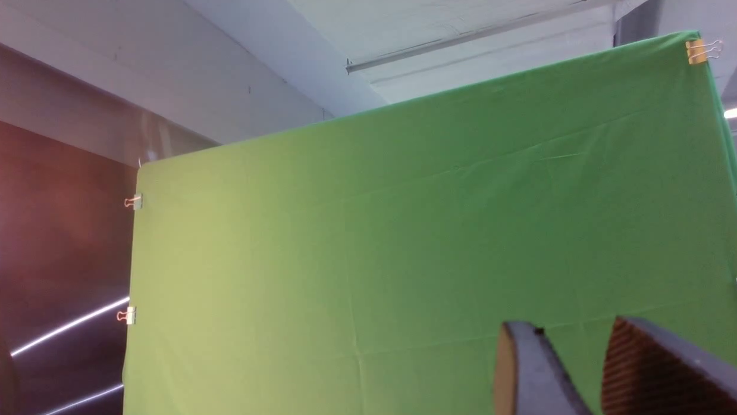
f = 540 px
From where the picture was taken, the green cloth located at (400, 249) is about 0.861 m away.
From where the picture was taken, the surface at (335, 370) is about 0.847 m away.
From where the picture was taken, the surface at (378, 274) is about 0.865 m away.
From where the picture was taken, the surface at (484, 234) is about 0.814 m away.
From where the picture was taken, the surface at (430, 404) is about 0.781 m away.
